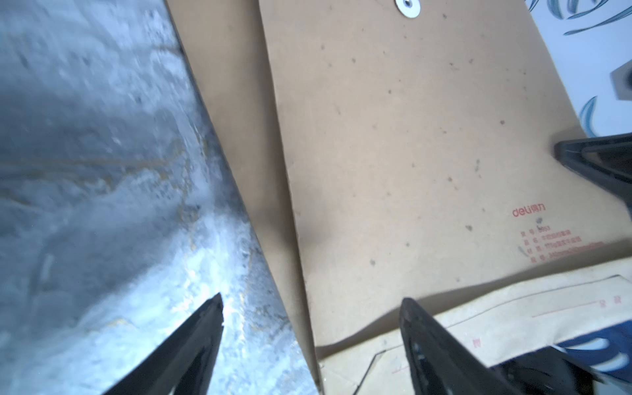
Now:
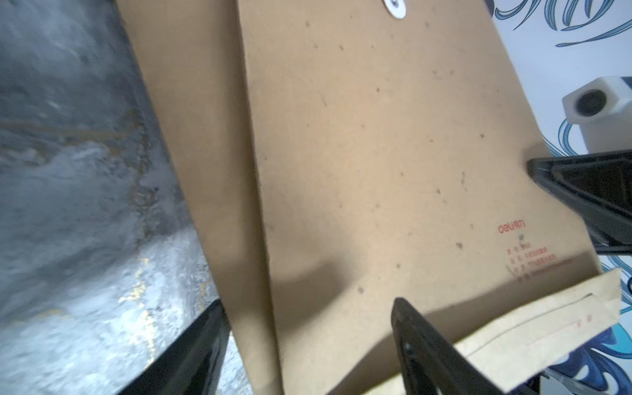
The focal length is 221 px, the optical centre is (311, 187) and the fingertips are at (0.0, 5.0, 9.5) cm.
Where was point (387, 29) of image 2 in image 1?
[400, 31]
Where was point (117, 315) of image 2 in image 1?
[170, 324]
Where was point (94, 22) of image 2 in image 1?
[145, 69]
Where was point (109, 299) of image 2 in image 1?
[164, 309]
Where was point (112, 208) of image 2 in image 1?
[163, 226]
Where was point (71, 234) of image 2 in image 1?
[132, 251]
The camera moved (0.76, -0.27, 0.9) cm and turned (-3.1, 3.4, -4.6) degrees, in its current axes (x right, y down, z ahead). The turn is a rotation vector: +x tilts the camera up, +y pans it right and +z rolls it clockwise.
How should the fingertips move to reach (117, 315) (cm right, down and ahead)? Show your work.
In image 1: (170, 324)
Lens distortion: small
Without the rotation = (170, 324) rotated by (3.1, -3.4, 4.6) degrees = (145, 301)
Disparity in x = 145 − 117 = 28 px
Pixels from centre = 145 − 311 = -166 px
Depth = (focal length × move right − pixels from centre × move ahead) ÷ disparity = (221 × 0.76 − (-166) × 0.9) ÷ 28 = (167.96 − (-149.4)) ÷ 28 = 317.36 ÷ 28 = 11.3 cm
Right of the camera ≈ -9.9 cm
Down from the camera ≈ 6.2 cm
From the fingertips = (right, down, depth) − fingertips = (-9.9, 6.2, 11.3) − (0.0, 5.0, 9.5) = (-9.9, 1.2, 1.8) cm
Between the fingers? no
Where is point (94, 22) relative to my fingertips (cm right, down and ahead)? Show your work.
In image 1: (145, 69)
Lens distortion: small
Without the rotation = (145, 69) rotated by (3.1, -3.4, 4.6) degrees = (129, 32)
Disparity in x = 129 − 94 = 35 px
Pixels from centre = 129 − 311 = -182 px
Depth = (focal length × move right − pixels from centre × move ahead) ÷ disparity = (221 × 0.76 − (-182) × 0.9) ÷ 35 = (167.96 − (-163.8)) ÷ 35 = 331.76 ÷ 35 = 9.5 cm
Right of the camera ≈ -9.3 cm
Down from the camera ≈ -6.6 cm
From the fingertips = (right, down, depth) − fingertips = (-9.3, -6.6, 9.5) − (0.0, 5.0, 9.5) = (-9.3, -11.6, 0.0) cm
Between the fingers? no
